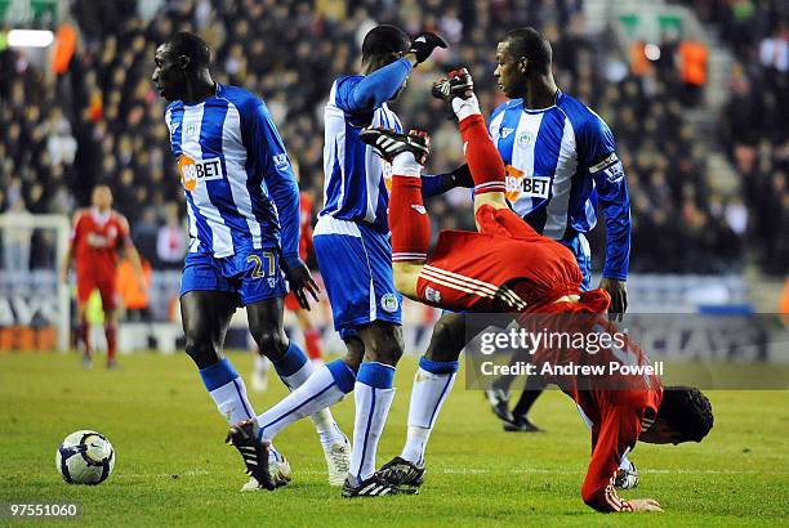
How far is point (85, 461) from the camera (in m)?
14.937
